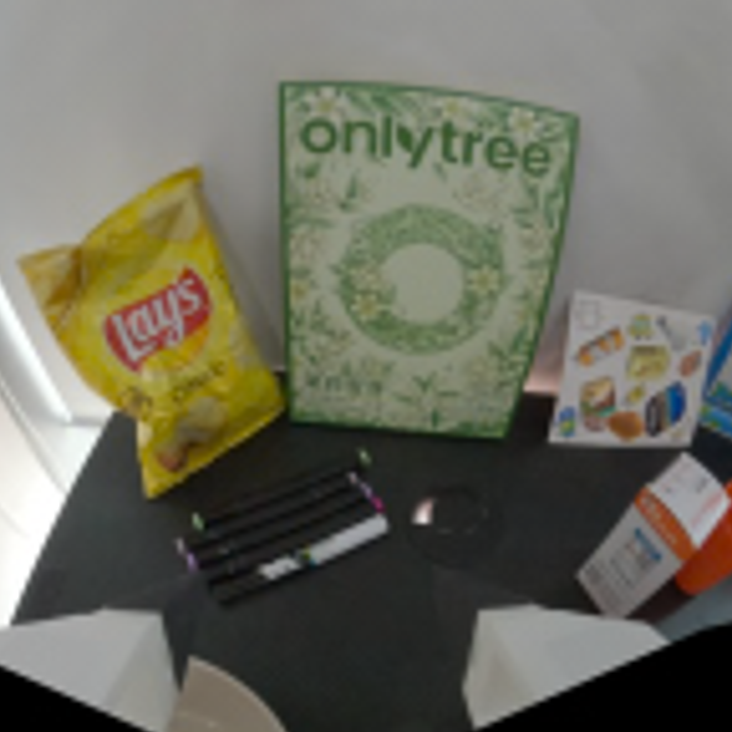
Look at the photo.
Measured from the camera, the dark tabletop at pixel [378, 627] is 11 inches away.
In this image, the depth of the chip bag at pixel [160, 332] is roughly 12 inches.
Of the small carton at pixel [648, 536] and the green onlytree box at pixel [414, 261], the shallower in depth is the small carton.
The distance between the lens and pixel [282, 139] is 11 inches.
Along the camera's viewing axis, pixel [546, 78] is 10 inches out.
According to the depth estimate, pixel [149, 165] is 12 inches from the camera.
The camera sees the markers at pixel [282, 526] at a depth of 13 inches.
